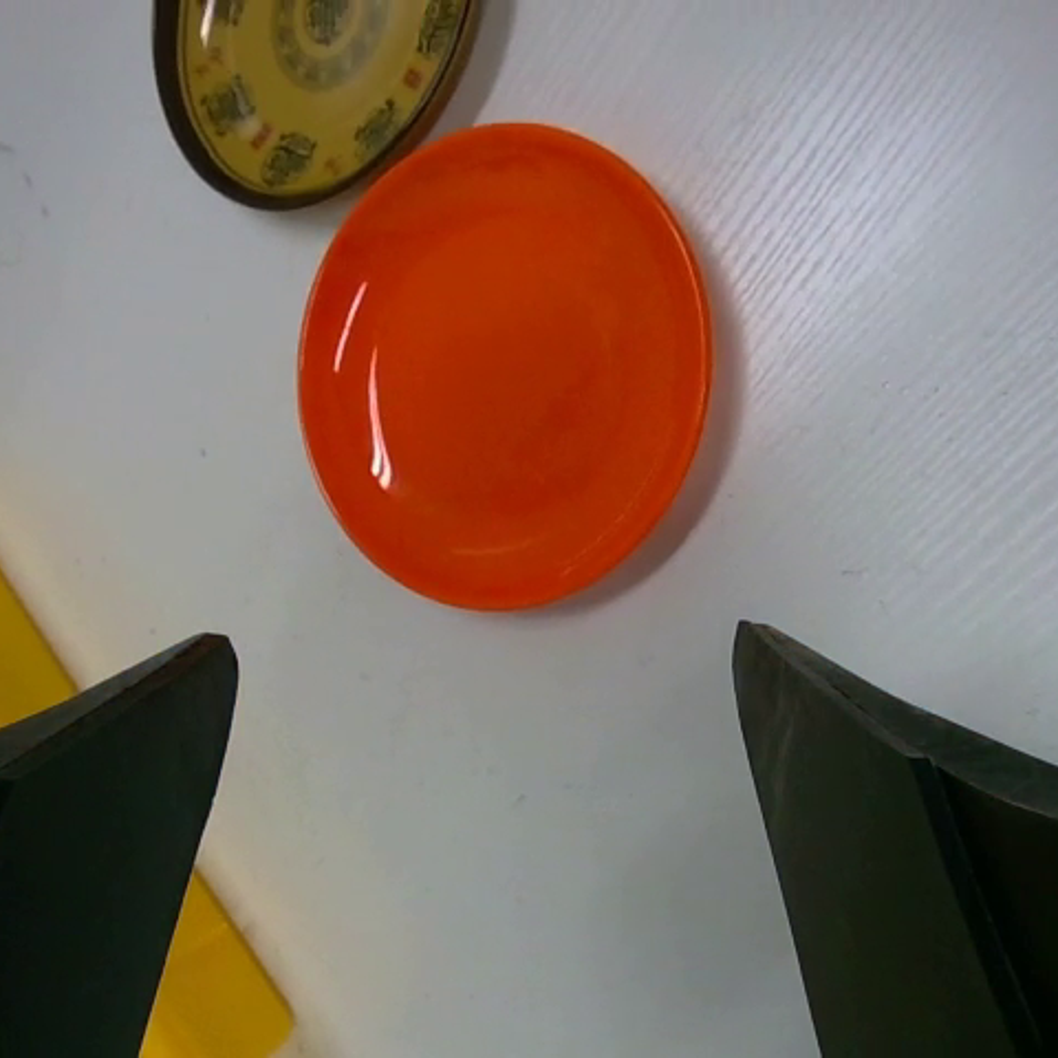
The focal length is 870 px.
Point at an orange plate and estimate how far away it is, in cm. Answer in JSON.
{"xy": [505, 351], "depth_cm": 28.2}
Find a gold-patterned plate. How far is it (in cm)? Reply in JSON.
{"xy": [292, 98], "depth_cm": 31.9}
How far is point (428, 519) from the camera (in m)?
0.30
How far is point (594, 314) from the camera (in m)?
0.26
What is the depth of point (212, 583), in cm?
36.4
